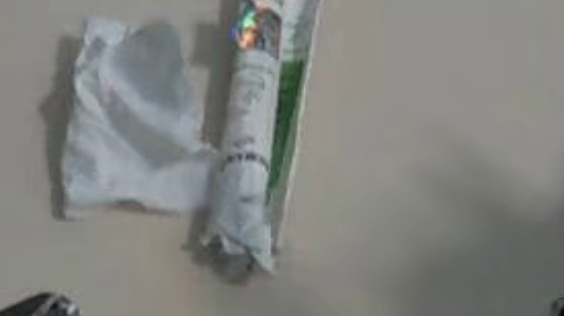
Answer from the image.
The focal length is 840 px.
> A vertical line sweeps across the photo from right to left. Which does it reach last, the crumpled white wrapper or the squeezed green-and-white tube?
the crumpled white wrapper
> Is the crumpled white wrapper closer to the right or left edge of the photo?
left
